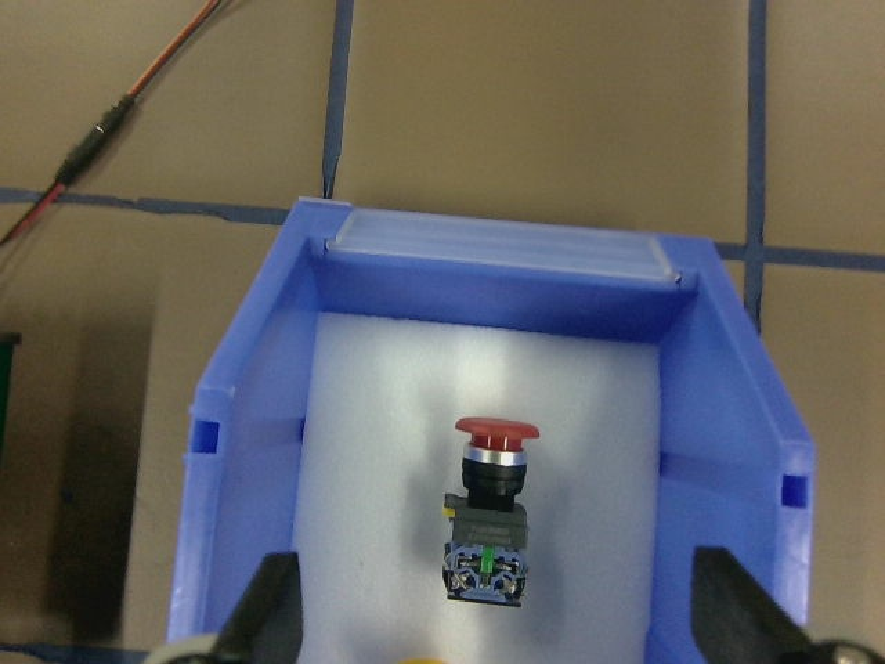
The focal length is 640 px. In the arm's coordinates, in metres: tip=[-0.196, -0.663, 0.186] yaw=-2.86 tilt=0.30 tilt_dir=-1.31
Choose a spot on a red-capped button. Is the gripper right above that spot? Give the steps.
Red-capped button: pixel (492, 435)
Where the gripper would land: (472, 517)
Offset right in the image ≈ 0.010 m
Offset up in the image ≈ 0.035 m
Image right, in the arm's axes = (cos(yaw), sin(yaw)) = (cos(-2.86), sin(-2.86)) = (-0.961, -0.278)
Image up, in the arm's axes = (-sin(yaw), cos(yaw)) = (0.278, -0.961)
Move = offset right × image right + offset up × image up = 0.010 × (-0.961, -0.278) + 0.035 × (0.278, -0.961) = (0.000, -0.036) m
Target = tip + move = (-0.196, -0.663) + (0.000, -0.036) = (-0.196, -0.699) m
Length of the move = √(0.000² + (-0.036)²) = 0.036 m
Lined up (within 0.02 m)? 0.036 ≥ 0.02, so no
